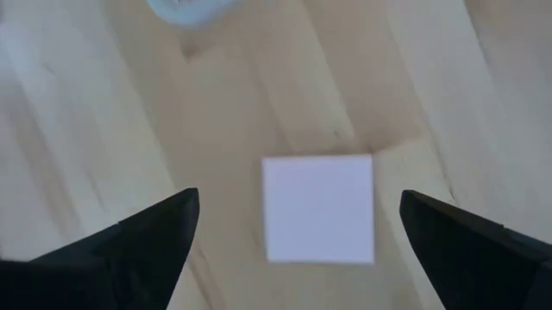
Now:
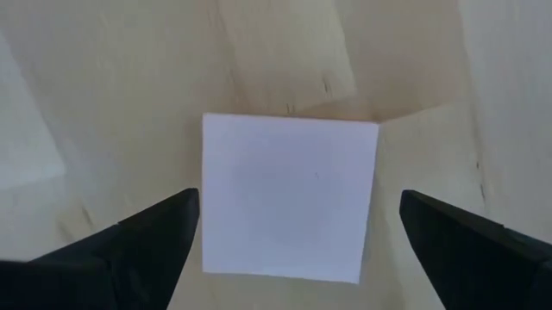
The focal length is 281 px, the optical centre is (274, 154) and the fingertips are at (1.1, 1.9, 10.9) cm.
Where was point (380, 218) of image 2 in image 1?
[382, 218]
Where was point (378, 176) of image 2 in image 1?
[377, 189]
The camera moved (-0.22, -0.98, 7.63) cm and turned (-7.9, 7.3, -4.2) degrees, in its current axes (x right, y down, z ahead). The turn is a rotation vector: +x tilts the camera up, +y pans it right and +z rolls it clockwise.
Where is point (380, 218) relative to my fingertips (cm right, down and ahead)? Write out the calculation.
Same point in image 1: (382, 218)
Lens distortion: small
With the camera's turn undone = (382, 218) rotated by (7.9, -7.3, 4.2) degrees = (337, 183)
Parallax in x = 337 - 380 = -43 px
Pixels from centre = 337 - 274 = 63 px
Depth = (focal length · move right - pixels from centre · move ahead) / parallax = (281 · (-0.22) - 63 · 7.63) / (-43) = (-61.82 - 480.69) / (-43) = -542.51 / (-43) = 12.6 cm
Right of the camera = (x - centre x) · depth / focal length = (380 - 274) · 12.6 / 281 = 4.8 cm
Down from the camera = (y - centre y) · depth / focal length = (218 - 154) · 12.6 / 281 = 2.9 cm
From the fingertips = (right, down, depth) - fingertips = (4.8, 2.9, 12.6) - (1.1, 1.9, 10.9) = (3.7, 1.0, 1.7) cm
Would closing now pinch that exact spot? maybe
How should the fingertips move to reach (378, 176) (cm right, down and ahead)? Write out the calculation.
Same point in image 1: (377, 189)
Lens distortion: small
With the camera's turn undone = (377, 189) rotated by (7.9, -7.3, 4.2) degrees = (336, 155)
Parallax in x = 336 - 378 = -42 px
Pixels from centre = 336 - 274 = 62 px
Depth = (focal length · move right - pixels from centre · move ahead) / parallax = (281 · (-0.22) - 62 · 7.63) / (-42) = (-61.82 - 473.06) / (-42) = -534.88 / (-42) = 12.7 cm
Right of the camera = (x - centre x) · depth / focal length = (378 - 274) · 12.7 / 281 = 4.7 cm
Down from the camera = (y - centre y) · depth / focal length = (176 - 154) · 12.7 / 281 = 1.0 cm
From the fingertips = (right, down, depth) - fingertips = (4.7, 1.0, 12.7) - (1.1, 1.9, 10.9) = (3.6, -0.9, 1.8) cm
Would closing now pinch that exact spot? no
